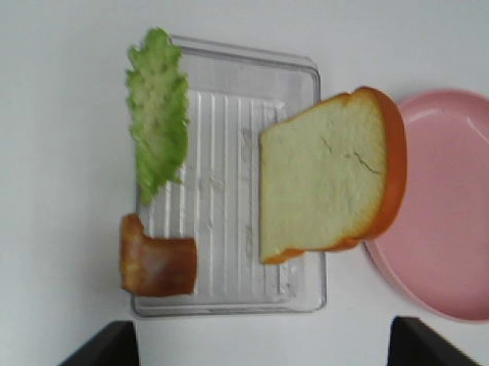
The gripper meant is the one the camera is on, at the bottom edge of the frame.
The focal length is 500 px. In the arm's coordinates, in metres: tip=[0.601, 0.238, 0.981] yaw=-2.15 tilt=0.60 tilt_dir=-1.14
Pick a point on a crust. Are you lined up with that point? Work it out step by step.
Crust: pixel (380, 221)
Where the gripper would land if lowered straight down: (130, 312)
Error right in the picture ≈ 0.121 m
Error up in the picture ≈ 0.055 m
Picture right, in the arm's axes = (cos(yaw), sin(yaw)) = (cos(-2.15), sin(-2.15)) = (-0.547, -0.837)
Picture up, in the arm's axes = (-sin(yaw), cos(yaw)) = (0.837, -0.547)
Move = error right × picture right + error up × picture up = 0.121 × (-0.547, -0.837) + 0.055 × (0.837, -0.547) = (-0.020, -0.131) m
New position = tip + move = (0.601, 0.238) + (-0.020, -0.131) = (0.581, 0.107) m
Distance to move = √((-0.020)² + (-0.131)²) = 0.133 m
Lined up (within 0.02 m)? 0.133 ≥ 0.02, so no
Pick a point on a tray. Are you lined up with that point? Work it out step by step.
Tray: pixel (244, 91)
Where the gripper would land if lowered straight down: (130, 312)
Error right in the picture ≈ 0.083 m
Error up in the picture ≈ 0.178 m
Picture right, in the arm's axes = (cos(yaw), sin(yaw)) = (cos(-2.15), sin(-2.15)) = (-0.547, -0.837)
Picture up, in the arm's axes = (-sin(yaw), cos(yaw)) = (0.837, -0.547)
Move = error right × picture right + error up × picture up = 0.083 × (-0.547, -0.837) + 0.178 × (0.837, -0.547) = (0.104, -0.167) m
New position = tip + move = (0.601, 0.238) + (0.104, -0.167) = (0.705, 0.071) m
Distance to move = √(0.104² + (-0.167)²) = 0.197 m
Lined up (within 0.02 m)? 0.197 ≥ 0.02, so no
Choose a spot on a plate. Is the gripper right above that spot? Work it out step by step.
Plate: pixel (471, 247)
Where the gripper would land if lowered straight down: (130, 312)
Error right in the picture ≈ 0.297 m
Error up in the picture ≈ 0.058 m
Picture right, in the arm's axes = (cos(yaw), sin(yaw)) = (cos(-2.15), sin(-2.15)) = (-0.547, -0.837)
Picture up, in the arm's axes = (-sin(yaw), cos(yaw)) = (0.837, -0.547)
Move = error right × picture right + error up × picture up = 0.297 × (-0.547, -0.837) + 0.058 × (0.837, -0.547) = (-0.114, -0.280) m
New position = tip + move = (0.601, 0.238) + (-0.114, -0.280) = (0.487, -0.042) m
Distance to move = √((-0.114)² + (-0.280)²) = 0.302 m
Lined up (within 0.02 m)? 0.302 ≥ 0.02, so no
